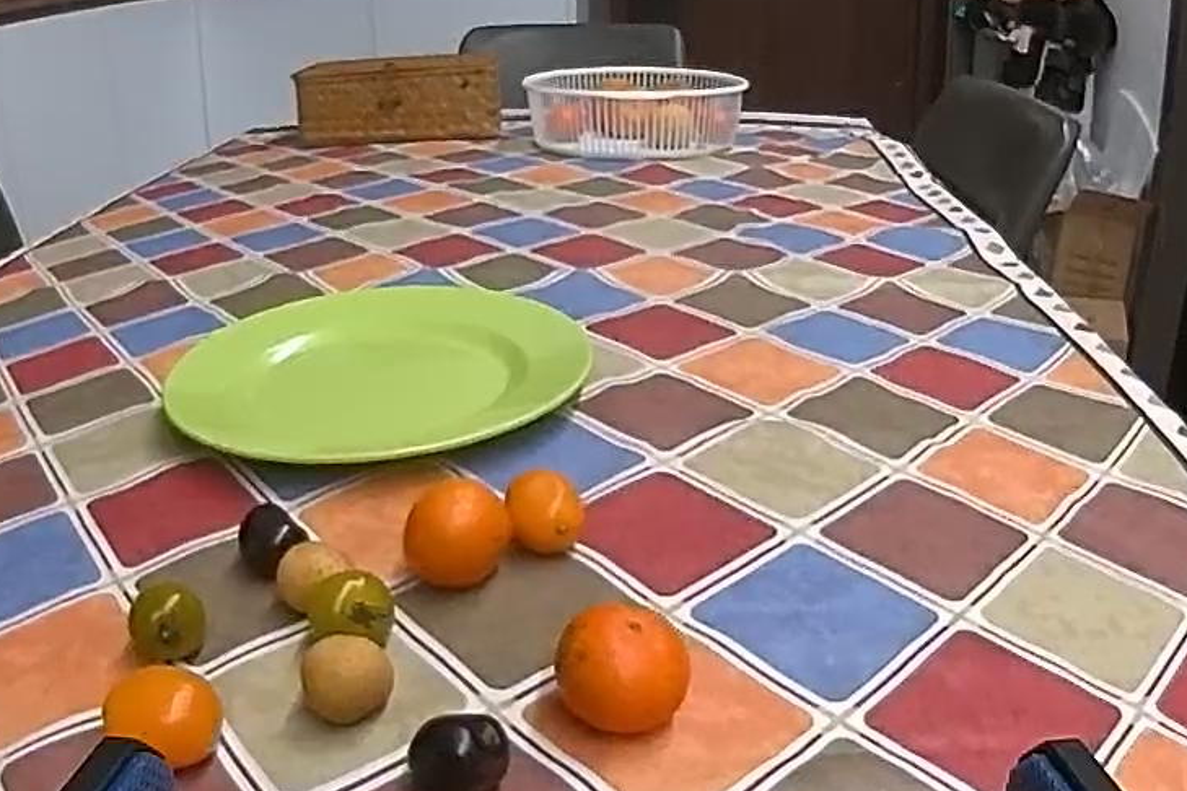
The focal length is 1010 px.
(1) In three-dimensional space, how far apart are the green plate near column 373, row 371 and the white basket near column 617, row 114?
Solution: Straight-line distance, the green plate near column 373, row 371 to the white basket near column 617, row 114: 63.4 centimetres.
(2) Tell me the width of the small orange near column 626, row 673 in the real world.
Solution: The small orange near column 626, row 673 has a width of 3.9 centimetres.
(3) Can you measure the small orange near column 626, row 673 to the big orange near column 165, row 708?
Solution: The real-world distance between the small orange near column 626, row 673 and the big orange near column 165, row 708 is approximately 13.3 centimetres.
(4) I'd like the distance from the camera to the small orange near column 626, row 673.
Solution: The small orange near column 626, row 673 has a depth from the camera of 27.8 centimetres.
